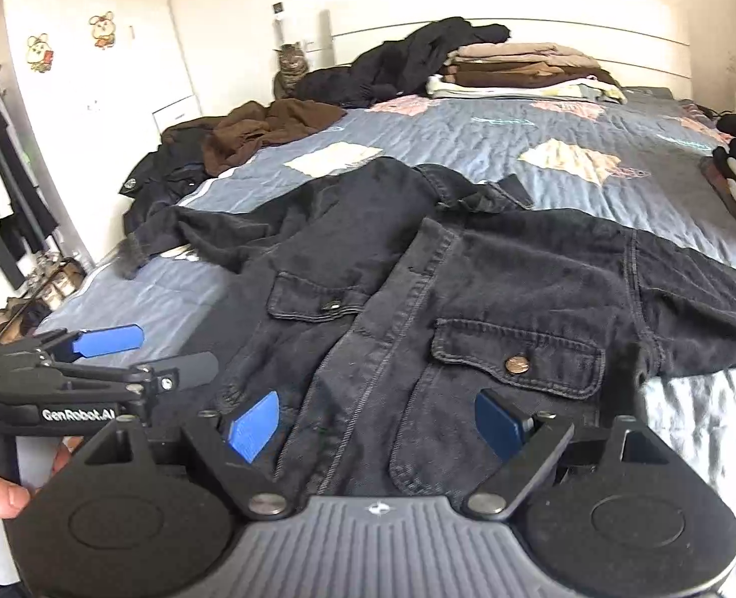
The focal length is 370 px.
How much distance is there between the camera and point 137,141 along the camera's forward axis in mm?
1729

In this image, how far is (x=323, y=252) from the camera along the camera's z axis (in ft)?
1.412

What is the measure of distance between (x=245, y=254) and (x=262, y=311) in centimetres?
8.4

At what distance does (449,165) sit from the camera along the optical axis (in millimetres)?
665

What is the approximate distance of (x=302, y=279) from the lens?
41.3 centimetres

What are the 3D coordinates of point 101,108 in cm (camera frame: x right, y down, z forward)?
(-144.4, -103.5, 143.9)

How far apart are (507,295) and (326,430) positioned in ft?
0.690

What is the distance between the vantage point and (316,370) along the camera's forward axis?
1.000 ft

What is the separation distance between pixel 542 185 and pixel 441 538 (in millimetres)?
615

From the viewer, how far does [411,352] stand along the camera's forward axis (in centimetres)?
32.3

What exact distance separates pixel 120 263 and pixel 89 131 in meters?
1.513

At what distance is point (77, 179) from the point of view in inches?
55.74

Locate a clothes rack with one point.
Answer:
(10, 195)

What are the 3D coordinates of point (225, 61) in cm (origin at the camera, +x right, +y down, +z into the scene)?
(-87.5, -144.3, 182.0)

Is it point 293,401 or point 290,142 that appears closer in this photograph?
point 293,401

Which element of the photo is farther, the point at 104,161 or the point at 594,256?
the point at 104,161

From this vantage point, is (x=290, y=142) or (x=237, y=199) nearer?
(x=237, y=199)

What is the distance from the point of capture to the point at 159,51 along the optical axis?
5.453 feet
